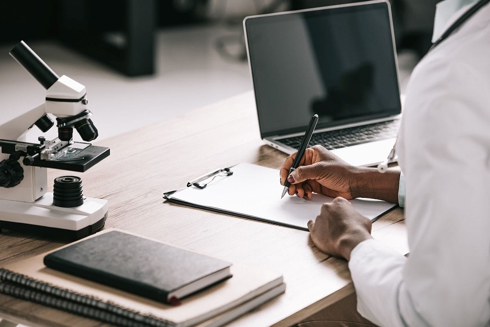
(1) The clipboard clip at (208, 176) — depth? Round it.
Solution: 157 cm.
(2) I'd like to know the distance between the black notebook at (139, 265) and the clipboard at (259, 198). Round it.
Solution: 32 cm.
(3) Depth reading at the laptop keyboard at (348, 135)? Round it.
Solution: 178 cm.
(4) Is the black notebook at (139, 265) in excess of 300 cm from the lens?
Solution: No.
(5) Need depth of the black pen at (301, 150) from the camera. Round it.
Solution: 151 cm.
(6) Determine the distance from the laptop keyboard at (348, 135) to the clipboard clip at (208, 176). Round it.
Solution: 34 cm.
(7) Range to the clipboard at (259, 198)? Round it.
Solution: 149 cm.
